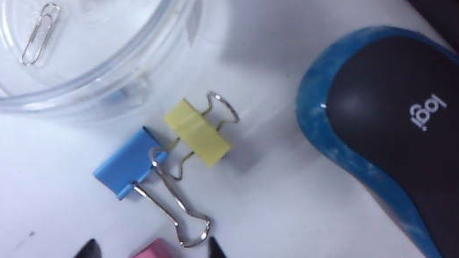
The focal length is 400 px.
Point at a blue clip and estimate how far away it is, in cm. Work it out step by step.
Position in the image: (128, 167)
Edges: (108, 186), (155, 139)
Apparent span = √((155 − 108)² + (186 − 139)²) = 66 px
True span ≈ 2.5 cm
Distance = focal length × true span ÷ apparent span = 400 × 2.5 ÷ 66 = 15.2 cm
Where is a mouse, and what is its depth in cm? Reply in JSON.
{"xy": [384, 97], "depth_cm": 12.5}
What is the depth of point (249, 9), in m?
0.166
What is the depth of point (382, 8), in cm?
16.4
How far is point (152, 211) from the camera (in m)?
0.157
